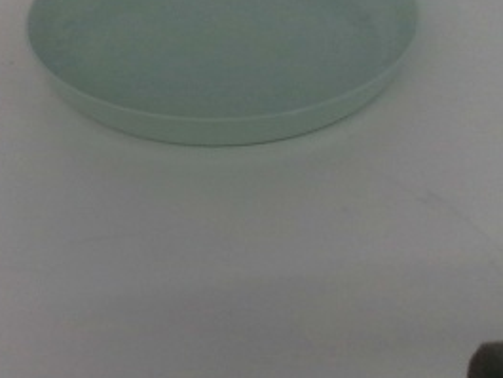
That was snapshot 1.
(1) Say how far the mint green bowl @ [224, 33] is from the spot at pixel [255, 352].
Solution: 20.3 centimeters
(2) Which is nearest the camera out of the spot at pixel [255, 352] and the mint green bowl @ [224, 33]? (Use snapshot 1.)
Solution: The spot at pixel [255, 352]
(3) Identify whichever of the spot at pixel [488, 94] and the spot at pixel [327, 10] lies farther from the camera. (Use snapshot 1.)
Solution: The spot at pixel [327, 10]
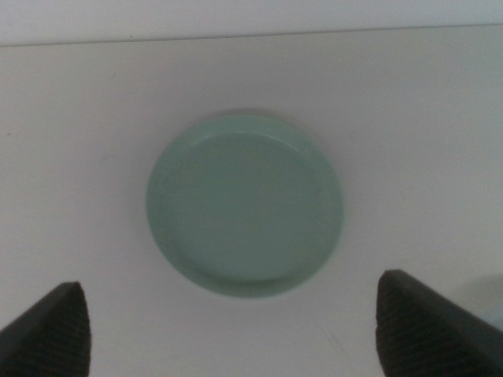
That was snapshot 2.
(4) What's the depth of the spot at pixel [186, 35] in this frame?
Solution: 54.5 centimeters
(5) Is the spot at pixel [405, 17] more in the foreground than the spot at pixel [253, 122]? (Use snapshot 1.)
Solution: No
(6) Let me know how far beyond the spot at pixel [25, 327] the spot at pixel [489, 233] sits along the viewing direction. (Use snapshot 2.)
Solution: 37.6 centimeters
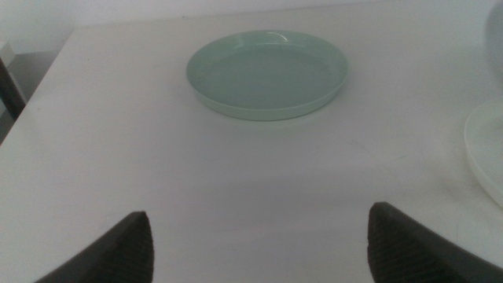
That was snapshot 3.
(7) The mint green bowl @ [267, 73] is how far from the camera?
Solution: 43.5 centimeters
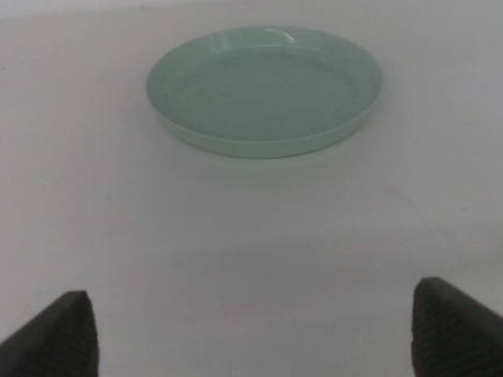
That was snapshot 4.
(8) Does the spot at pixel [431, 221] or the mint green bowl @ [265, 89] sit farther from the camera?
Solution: The mint green bowl @ [265, 89]
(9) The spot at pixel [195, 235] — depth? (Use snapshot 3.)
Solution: 26.1 centimeters
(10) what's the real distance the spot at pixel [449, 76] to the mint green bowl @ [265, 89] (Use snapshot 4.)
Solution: 15.5 centimeters
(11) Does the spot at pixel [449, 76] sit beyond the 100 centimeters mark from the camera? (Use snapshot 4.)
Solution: No
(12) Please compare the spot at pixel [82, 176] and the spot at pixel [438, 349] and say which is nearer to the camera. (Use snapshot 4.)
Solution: The spot at pixel [438, 349]
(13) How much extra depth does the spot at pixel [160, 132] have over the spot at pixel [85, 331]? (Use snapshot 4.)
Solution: 28.6 centimeters
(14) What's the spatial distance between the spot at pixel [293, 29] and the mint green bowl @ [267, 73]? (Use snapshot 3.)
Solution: 13.7 centimeters
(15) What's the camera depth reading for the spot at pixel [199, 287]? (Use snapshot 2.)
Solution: 42.1 centimeters
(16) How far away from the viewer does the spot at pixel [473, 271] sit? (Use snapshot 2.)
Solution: 44.6 centimeters
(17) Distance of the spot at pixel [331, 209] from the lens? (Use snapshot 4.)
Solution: 32.0 centimeters
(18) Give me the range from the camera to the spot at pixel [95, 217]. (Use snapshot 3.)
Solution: 27.9 centimeters
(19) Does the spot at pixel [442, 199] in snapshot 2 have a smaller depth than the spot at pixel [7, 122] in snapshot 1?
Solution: No
